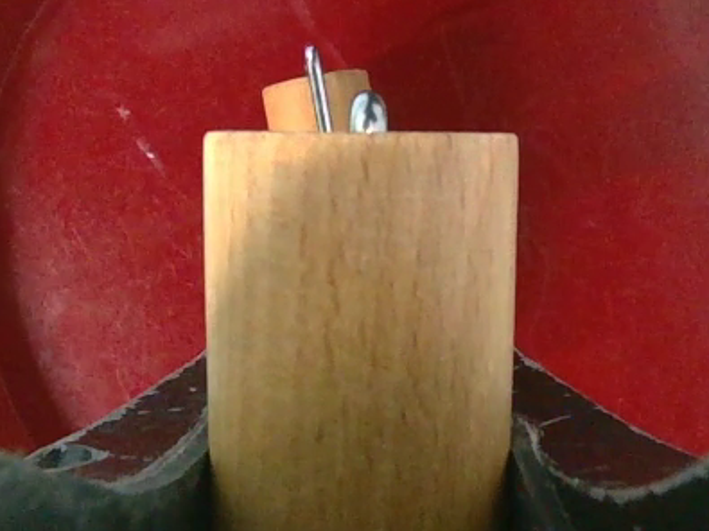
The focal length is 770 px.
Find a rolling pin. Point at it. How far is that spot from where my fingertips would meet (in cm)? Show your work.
Where the fingertips would meet: at (362, 311), depth ≈ 14.9 cm
Rolling pin: at (359, 255), depth ≈ 7.4 cm
Ahead = object depth - fingertip depth = 7.4 - 14.9 = -7.5 cm
Right of the fingertips ≈ 0.0 cm
Down from the fingertips ≈ -1.4 cm
Distance = √(ahead² + right² + down²) = √((-7.5)² + 0.0² + (-1.4)²) = 7.6 cm
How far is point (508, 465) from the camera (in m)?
0.084
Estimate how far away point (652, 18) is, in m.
0.246
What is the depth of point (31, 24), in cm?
24.7
